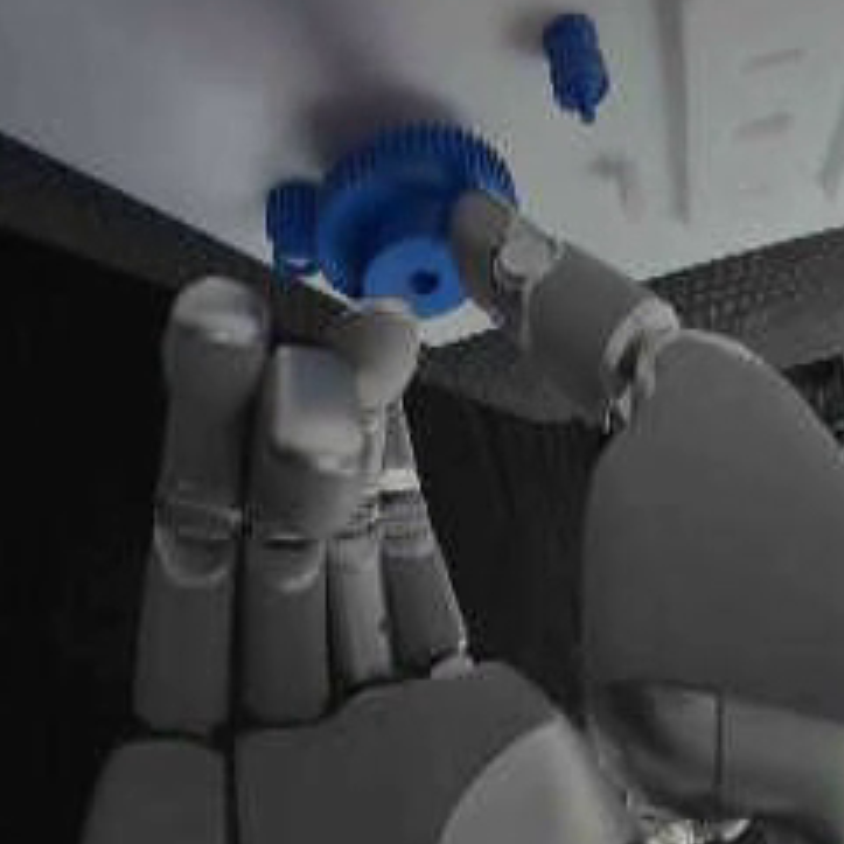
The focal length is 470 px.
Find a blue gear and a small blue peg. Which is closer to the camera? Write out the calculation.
Blue gear: at (418, 211), depth ≈ 11.8 cm
Small blue peg: at (572, 61), depth ≈ 9.6 cm
Depths: 9.6 < 11.8
Closer to the camera: small blue peg
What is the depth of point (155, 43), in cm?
8.3
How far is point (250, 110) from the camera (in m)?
0.110
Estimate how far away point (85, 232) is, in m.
0.141
